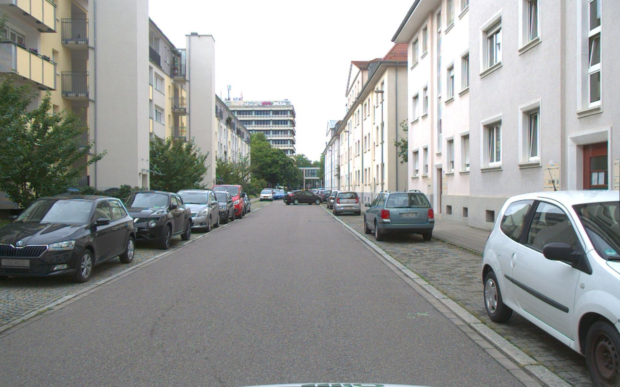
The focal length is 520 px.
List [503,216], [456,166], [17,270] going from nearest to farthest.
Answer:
[503,216] → [17,270] → [456,166]

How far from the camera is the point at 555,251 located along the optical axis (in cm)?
433

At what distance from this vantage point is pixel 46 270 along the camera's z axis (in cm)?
867

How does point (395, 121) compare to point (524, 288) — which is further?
point (395, 121)

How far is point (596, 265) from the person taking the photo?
4161 mm

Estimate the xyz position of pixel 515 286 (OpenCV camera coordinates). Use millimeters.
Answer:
(2165, 987, 5624)

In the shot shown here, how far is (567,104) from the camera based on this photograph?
12.5 metres

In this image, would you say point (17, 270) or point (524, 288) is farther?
point (17, 270)

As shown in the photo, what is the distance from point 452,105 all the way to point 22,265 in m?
18.4

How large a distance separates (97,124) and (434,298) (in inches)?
993

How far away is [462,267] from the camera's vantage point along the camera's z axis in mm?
10388

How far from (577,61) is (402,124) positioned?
26517mm

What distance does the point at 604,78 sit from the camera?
10965mm

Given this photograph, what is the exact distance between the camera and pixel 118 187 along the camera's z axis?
28.3 m

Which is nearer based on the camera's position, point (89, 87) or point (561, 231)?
point (561, 231)

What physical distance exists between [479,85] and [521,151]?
411 centimetres

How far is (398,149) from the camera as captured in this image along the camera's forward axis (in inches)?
1513

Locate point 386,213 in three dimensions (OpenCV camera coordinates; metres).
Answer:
(2.09, 0.66, 15.34)

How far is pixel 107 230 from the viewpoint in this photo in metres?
10.3

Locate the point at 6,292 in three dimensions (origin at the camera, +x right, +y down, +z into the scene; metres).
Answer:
(-5.00, 1.58, 8.46)

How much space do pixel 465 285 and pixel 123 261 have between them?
24.4 feet

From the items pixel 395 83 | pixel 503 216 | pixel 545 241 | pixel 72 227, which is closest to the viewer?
pixel 545 241

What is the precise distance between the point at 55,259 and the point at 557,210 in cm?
778
